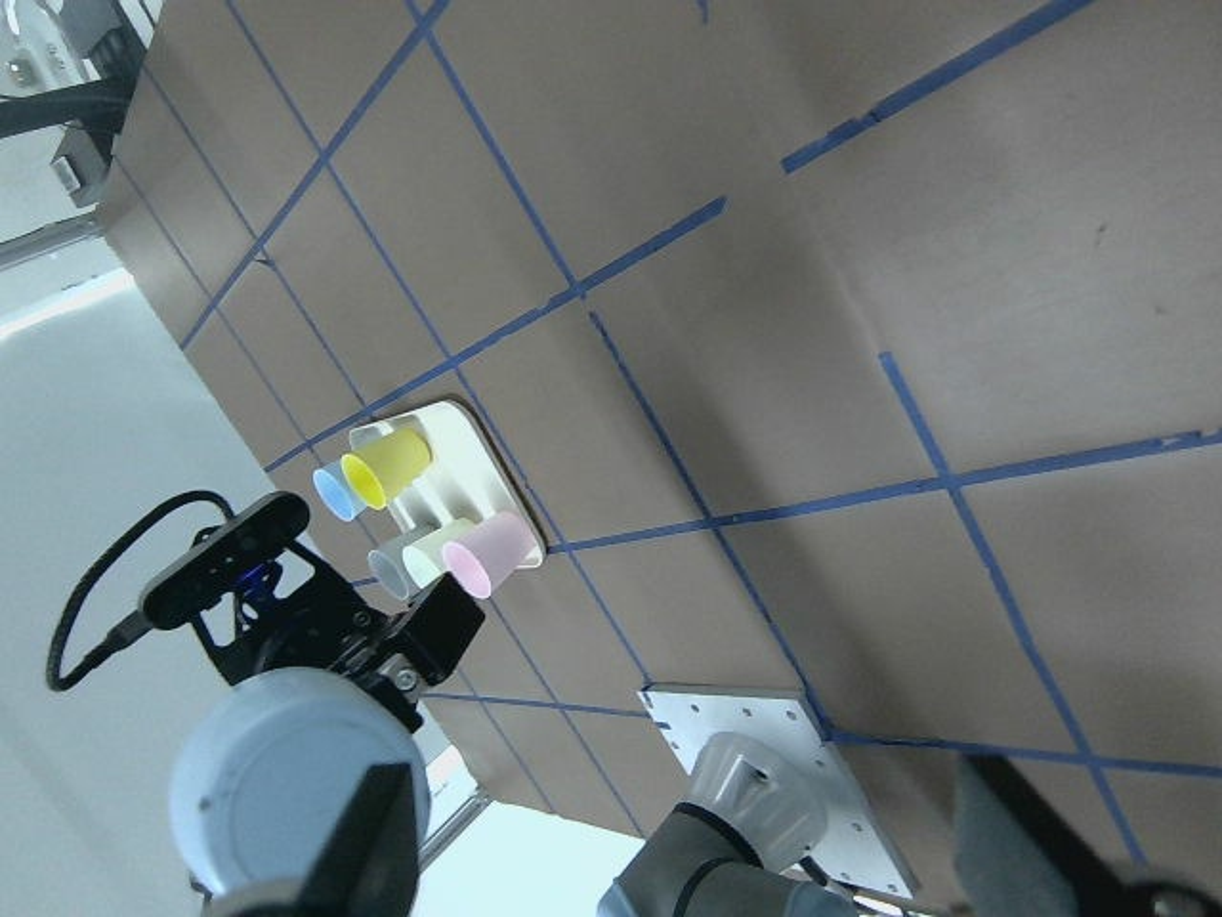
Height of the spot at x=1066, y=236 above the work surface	0 centimeters.
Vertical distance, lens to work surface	49 centimeters.
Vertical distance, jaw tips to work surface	42 centimeters.
